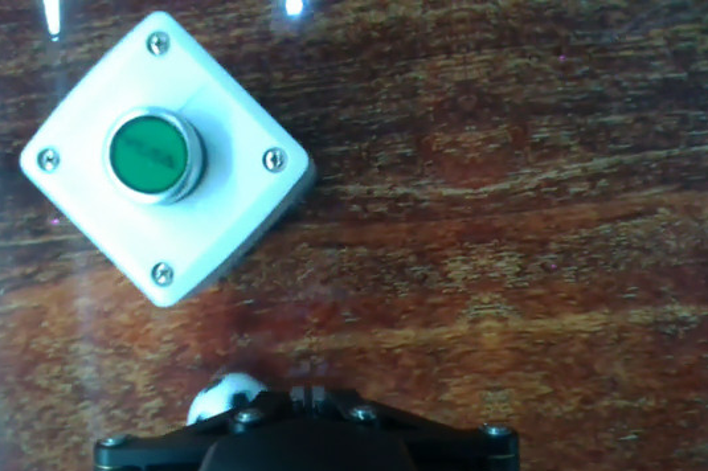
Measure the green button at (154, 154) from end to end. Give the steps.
True size: about 2.3 cm
Edge pixels: (110, 154), (187, 154)
Size in the image = 187 - 110 = 77 px
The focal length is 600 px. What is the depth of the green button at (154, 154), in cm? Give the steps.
Depth = focal length * true size / size in the image = 600 * 2.3 / 77 = 17.9 cm
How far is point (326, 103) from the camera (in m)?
0.26
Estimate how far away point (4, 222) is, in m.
0.27
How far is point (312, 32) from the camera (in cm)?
26.3
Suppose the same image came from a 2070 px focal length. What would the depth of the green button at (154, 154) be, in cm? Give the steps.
Depth = focal length * true size / size in the image = 2070 * 2.3 / 77 = 61.8 cm
